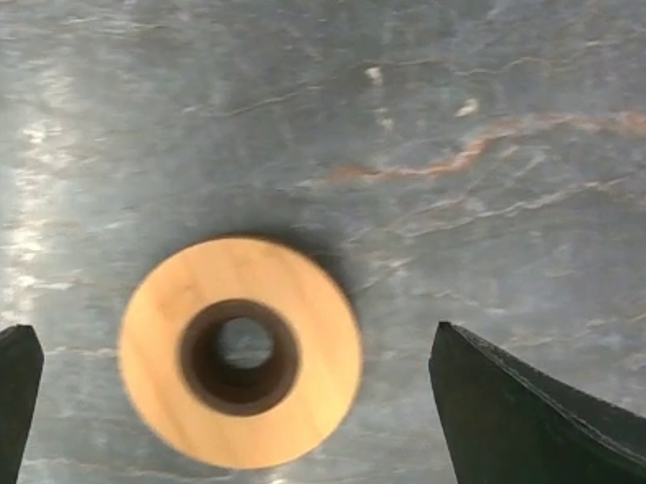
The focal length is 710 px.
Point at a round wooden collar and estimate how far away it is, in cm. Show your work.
Location: (242, 417)
Edge pixels: (120, 353), (360, 353)
Apparent size = 360 - 120 = 240 px
Physical size ~ 12.0 cm
Depth = focal length * physical size / apparent size = 710 * 12.0 / 240 = 35.5 cm
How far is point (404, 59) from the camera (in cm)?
33.6
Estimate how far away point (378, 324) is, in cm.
36.5
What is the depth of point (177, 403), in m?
0.359
